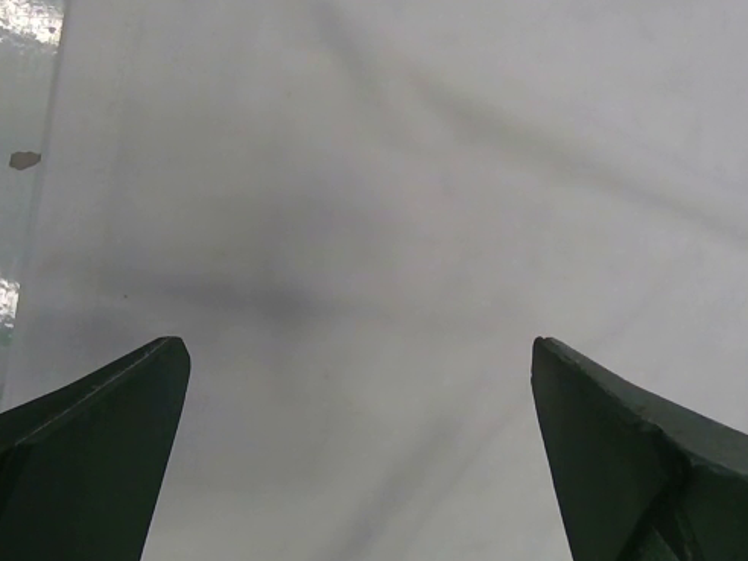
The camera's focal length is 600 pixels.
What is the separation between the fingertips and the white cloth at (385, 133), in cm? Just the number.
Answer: 9
